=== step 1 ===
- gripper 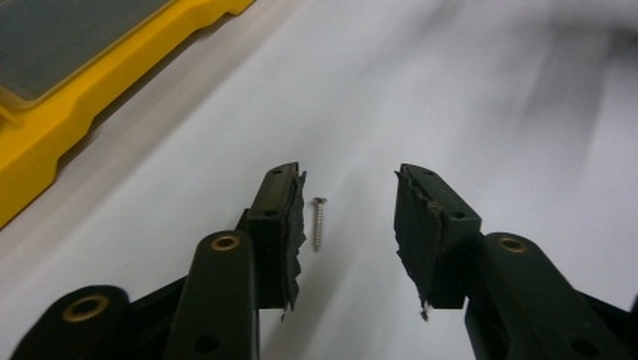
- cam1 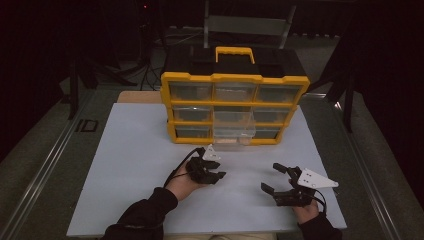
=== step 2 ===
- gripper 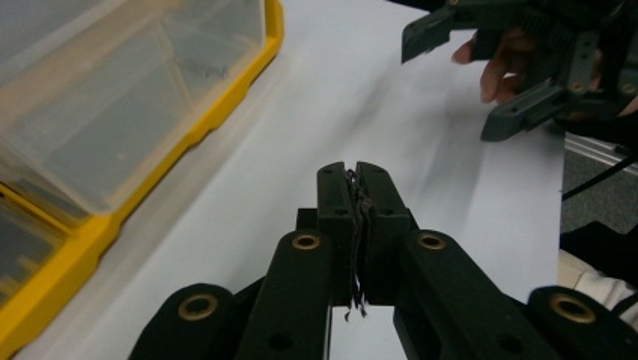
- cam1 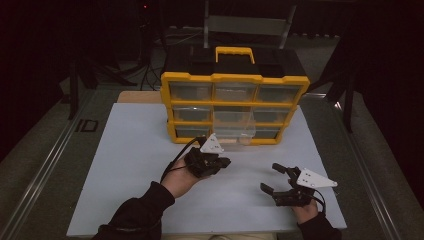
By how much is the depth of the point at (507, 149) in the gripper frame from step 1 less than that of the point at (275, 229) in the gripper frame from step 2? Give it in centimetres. 6.7
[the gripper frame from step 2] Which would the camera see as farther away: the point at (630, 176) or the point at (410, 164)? point at (630, 176)
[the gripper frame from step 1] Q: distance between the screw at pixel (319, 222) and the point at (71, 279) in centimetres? 10.5
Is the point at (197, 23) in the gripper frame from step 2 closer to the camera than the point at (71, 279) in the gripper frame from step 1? Nope.
